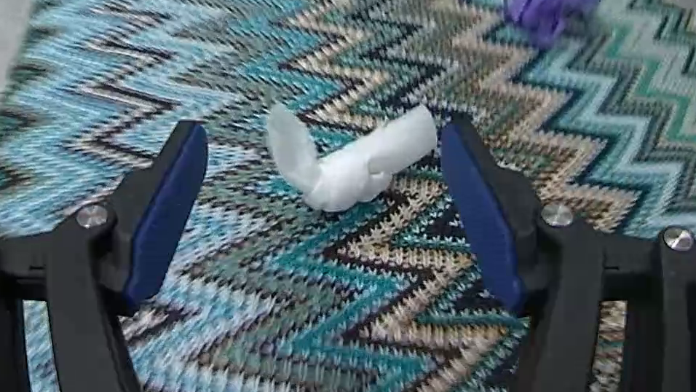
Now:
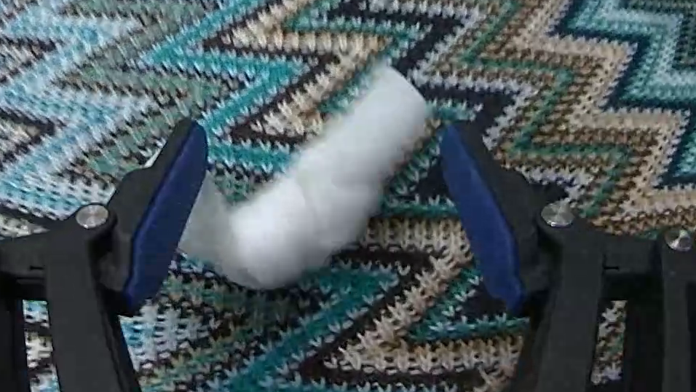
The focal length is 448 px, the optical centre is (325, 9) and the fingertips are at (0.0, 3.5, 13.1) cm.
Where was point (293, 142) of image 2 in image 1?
[332, 125]
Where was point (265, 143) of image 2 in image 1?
[315, 125]
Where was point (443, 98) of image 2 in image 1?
[436, 110]
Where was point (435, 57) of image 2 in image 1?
[424, 87]
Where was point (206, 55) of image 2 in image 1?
[279, 72]
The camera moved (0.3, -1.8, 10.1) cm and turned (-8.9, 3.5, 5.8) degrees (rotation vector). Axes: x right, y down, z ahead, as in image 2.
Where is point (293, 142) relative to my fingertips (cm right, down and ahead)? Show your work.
Same point in image 1: (332, 125)
Lens distortion: small
Without the rotation = (332, 125) rotated by (8.9, -3.5, -5.8) degrees = (313, 53)
Shift in y = 53 - 142 = -89 px
Pixels from centre = 53 - 9 = 44 px
Depth = (focal length · move down - pixels from centre · move ahead) / shift = (448 · (-1.8) - 44 · 10.1) / (-89) = (-806.4 - 444.4) / (-89) = -1250.8 / (-89) = 14.1 cm
Right of the camera = (x - centre x) · depth / focal length = (293 - 325) · 14.1 / 448 = -1.0 cm
Down from the camera = (y - centre y) · depth / focal length = (142 - 9) · 14.1 / 448 = 4.2 cm
Offset = (right, down, depth) - fingertips = (-1.0, 4.2, 14.1) - (0.0, 3.5, 13.1) = (-1.0, 0.7, 1.0) cm
Between the fingers? maybe
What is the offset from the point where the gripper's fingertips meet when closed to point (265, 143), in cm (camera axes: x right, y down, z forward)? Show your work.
Same point in image 1: (315, 125)
Lens distortion: small
Without the rotation = (315, 125) rotated by (8.9, -3.5, -5.8) degrees = (296, 55)
Shift in y = 55 - 143 = -88 px
Pixels from centre = 55 - 9 = 46 px
Depth = (focal length · move down - pixels from centre · move ahead) / shift = (448 · (-1.8) - 46 · 10.1) / (-88) = (-806.4 - 464.6) / (-88) = -1271 / (-88) = 14.4 cm
Right of the camera ≈ -2.0 cm
Down from the camera ≈ 4.5 cm
Offset = (right, down, depth) - fingertips = (-2.0, 4.5, 14.4) - (0.0, 3.5, 13.1) = (-2.0, 1.0, 1.3) cm
Between the fingers? maybe
